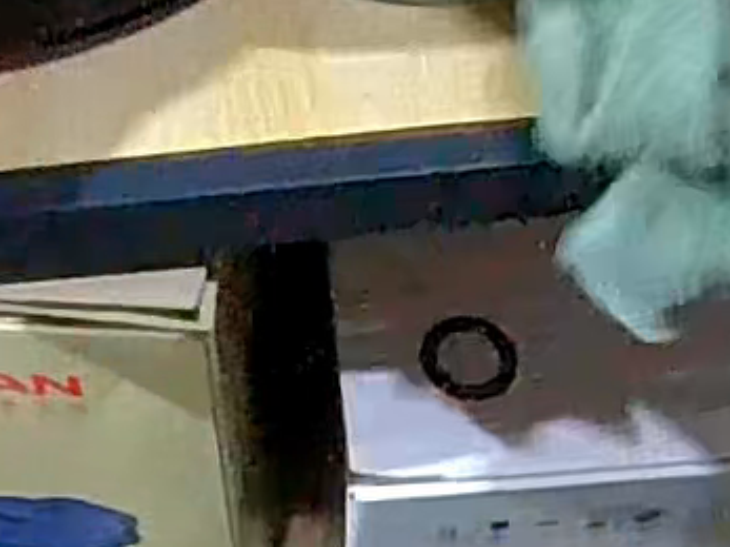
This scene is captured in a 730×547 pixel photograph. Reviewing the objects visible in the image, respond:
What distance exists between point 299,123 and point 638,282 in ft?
0.382

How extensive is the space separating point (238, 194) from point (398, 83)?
0.205 ft

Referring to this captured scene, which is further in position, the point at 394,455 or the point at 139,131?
the point at 394,455

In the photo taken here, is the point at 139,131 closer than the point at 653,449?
Yes

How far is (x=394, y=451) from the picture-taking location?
516 mm

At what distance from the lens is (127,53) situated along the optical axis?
40.0 centimetres

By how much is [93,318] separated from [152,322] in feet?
0.063

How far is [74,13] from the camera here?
0.393m

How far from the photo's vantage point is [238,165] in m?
0.382

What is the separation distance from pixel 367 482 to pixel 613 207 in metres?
0.189

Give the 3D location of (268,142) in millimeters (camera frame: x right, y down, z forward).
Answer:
(-31, -41, 380)

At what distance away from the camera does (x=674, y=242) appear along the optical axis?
374 mm

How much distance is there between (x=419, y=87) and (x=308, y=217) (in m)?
0.055

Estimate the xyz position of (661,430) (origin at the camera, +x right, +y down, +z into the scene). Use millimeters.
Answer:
(125, 66, 526)

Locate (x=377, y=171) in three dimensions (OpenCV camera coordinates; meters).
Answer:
(0.004, -0.032, 0.385)

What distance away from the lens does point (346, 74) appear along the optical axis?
0.395 meters

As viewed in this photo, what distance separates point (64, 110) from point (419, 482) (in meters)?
0.222

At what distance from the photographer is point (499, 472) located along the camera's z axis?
20.33 inches

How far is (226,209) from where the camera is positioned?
1.279ft

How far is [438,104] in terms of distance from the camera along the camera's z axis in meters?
0.381
